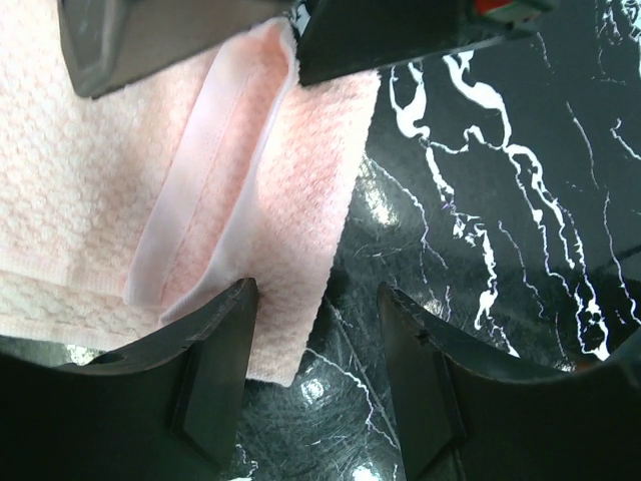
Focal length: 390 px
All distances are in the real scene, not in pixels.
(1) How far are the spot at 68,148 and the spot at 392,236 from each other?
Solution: 13.2 cm
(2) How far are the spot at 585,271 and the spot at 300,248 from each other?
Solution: 17.8 cm
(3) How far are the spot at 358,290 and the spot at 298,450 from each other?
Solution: 7.3 cm
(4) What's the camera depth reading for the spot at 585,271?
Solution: 22.6 cm
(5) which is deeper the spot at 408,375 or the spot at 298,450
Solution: the spot at 298,450
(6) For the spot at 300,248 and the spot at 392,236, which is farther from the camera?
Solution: the spot at 392,236
